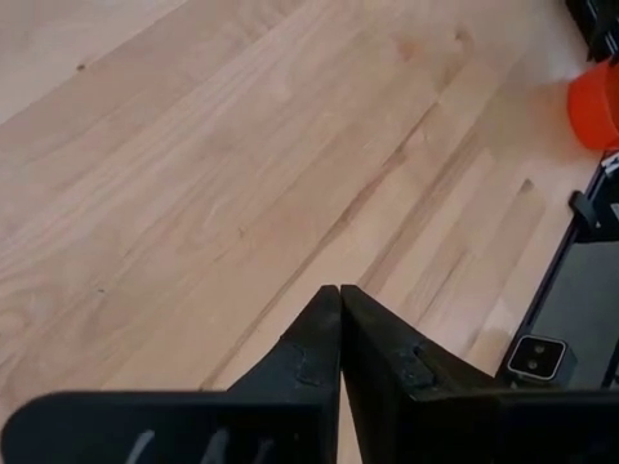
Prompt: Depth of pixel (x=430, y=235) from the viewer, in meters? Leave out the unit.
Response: 0.380

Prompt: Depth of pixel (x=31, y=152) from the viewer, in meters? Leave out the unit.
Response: 0.228

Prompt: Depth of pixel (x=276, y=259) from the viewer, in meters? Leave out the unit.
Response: 0.299

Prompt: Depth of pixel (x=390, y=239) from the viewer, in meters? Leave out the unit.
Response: 0.356

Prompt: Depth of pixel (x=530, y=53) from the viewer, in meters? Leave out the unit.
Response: 0.496

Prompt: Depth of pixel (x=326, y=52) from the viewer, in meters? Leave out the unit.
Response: 0.342

